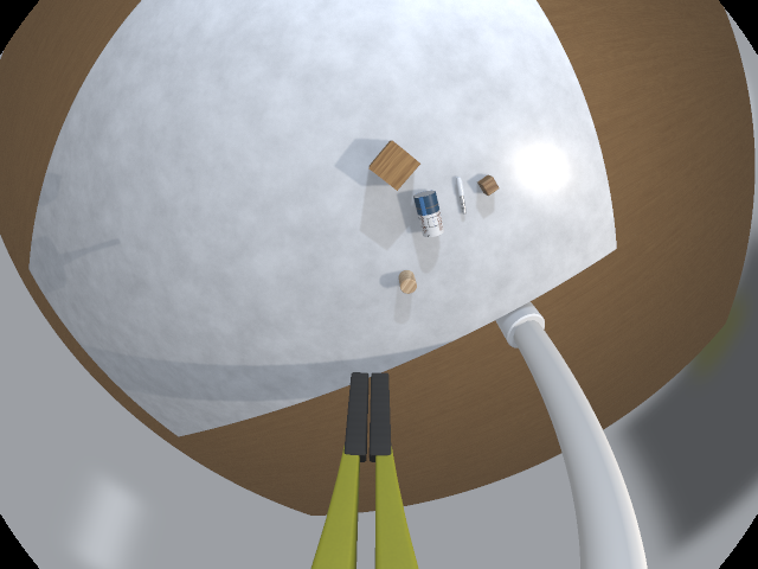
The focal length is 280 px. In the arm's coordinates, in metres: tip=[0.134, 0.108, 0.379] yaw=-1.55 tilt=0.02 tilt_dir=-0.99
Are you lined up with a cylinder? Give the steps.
Cylinder: pixel (408, 281)
Where the gripper would land: (372, 201)
Gap right in the image ≈ 0.054 m
Gap up in the image ≈ -0.116 m
Image right, in the arm's axes = (cos(yaw), sin(yaw)) = (cos(-1.55), sin(-1.55)) = (0.021, -1.000)
Image up, in the arm's axes = (-sin(yaw), cos(yaw)) = (1.000, 0.021)
Move = gap right · image right + gap up · image up = 0.054 · (0.021, -1.000) + (-0.116) · (1.000, 0.021) = (-0.115, -0.056) m
New position = tip + move = (0.134, 0.108) + (-0.115, -0.056) = (0.019, 0.052) m
Length of the move = √((-0.115)² + (-0.056)²) = 0.128 m
Lined up (within 0.02 m)? 0.128 ≥ 0.02, so no
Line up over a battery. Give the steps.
Battery: pixel (429, 213)
Where the gripper would land: (372, 201)
Gap right in the image ≈ 0.079 m
Gap up in the image ≈ -0.010 m
Image right, in the arm's axes = (cos(yaw), sin(yaw)) = (cos(-1.55), sin(-1.55)) = (0.021, -1.000)
Image up, in the arm's axes = (-sin(yaw), cos(yaw)) = (1.000, 0.021)
Move = gap right · image right + gap up · image up = 0.079 · (0.021, -1.000) + (-0.010) · (1.000, 0.021) = (-0.008, -0.079) m
New position = tip + move = (0.134, 0.108) + (-0.008, -0.079) = (0.126, 0.029) m
Length of the move = √((-0.008)² + (-0.079)²) = 0.079 m
Lined up already (within 0.02 m)? 0.079 ≥ 0.02, so no
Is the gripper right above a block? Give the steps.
Block: pixel (393, 165)
Where the gripper would land: (372, 201)
Gap right in the image ≈ 0.027 m
Gap up in the image ≈ 0.057 m
Image right, in the arm's axes = (cos(yaw), sin(yaw)) = (cos(-1.55), sin(-1.55)) = (0.021, -1.000)
Image up, in the arm's axes = (-sin(yaw), cos(yaw)) = (1.000, 0.021)
Move = gap right · image right + gap up · image up = 0.027 · (0.021, -1.000) + 0.057 · (1.000, 0.021) = (0.058, -0.026) m
New position = tip + move = (0.134, 0.108) + (0.058, -0.026) = (0.192, 0.082) m
Length of the move = √(0.058² + (-0.026)²) = 0.064 m
Lined up (within 0.02 m)? 0.064 ≥ 0.02, so no
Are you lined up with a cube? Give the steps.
Cube: pixel (488, 185)
Where the gripper would land: (372, 201)
Gap right in the image ≈ 0.167 m
Gap up in the image ≈ 0.036 m
Image right, in the arm's axes = (cos(yaw), sin(yaw)) = (cos(-1.55), sin(-1.55)) = (0.021, -1.000)
Image up, in the arm's axes = (-sin(yaw), cos(yaw)) = (1.000, 0.021)
Move = gap right · image right + gap up · image up = 0.167 · (0.021, -1.000) + 0.036 · (1.000, 0.021) = (0.040, -0.166) m
New position = tip + move = (0.134, 0.108) + (0.040, -0.166) = (0.174, -0.058) m
Length of the move = √(0.040² + (-0.166)²) = 0.171 m
Lined up (within 0.02 m)? 0.171 ≥ 0.02, so no
